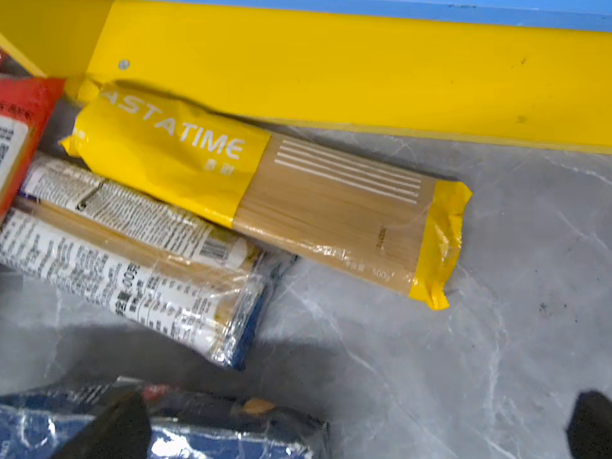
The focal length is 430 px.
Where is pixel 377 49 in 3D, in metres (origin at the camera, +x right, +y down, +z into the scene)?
(0.062, -0.145, 0.351)

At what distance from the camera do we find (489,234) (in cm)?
31.0

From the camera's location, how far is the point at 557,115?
0.315 m

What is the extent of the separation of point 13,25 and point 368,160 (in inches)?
10.32

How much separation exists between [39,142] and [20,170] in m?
0.026

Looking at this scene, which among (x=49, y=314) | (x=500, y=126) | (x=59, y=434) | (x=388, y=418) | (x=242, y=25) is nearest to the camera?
(x=59, y=434)

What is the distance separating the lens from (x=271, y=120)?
0.351m

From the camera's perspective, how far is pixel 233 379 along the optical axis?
31.4 cm

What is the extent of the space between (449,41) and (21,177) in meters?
0.347

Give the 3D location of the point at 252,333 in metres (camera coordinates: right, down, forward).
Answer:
(-0.033, 0.063, 0.304)

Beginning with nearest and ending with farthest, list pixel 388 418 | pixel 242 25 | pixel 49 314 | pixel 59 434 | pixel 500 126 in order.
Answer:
pixel 59 434
pixel 388 418
pixel 500 126
pixel 49 314
pixel 242 25

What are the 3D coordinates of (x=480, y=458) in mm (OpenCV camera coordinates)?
(111, 132, 278)

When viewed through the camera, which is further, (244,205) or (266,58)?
(266,58)

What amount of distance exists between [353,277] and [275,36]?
0.207m

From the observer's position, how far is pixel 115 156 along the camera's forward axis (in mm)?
322

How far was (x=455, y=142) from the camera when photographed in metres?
0.331

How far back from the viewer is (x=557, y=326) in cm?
28.9

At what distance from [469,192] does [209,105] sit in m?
0.218

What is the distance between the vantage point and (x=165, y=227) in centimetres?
31.4

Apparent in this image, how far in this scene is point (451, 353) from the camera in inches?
11.61

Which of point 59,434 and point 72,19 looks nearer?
point 59,434

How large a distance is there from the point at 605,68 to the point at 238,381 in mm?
363

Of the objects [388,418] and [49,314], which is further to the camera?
[49,314]
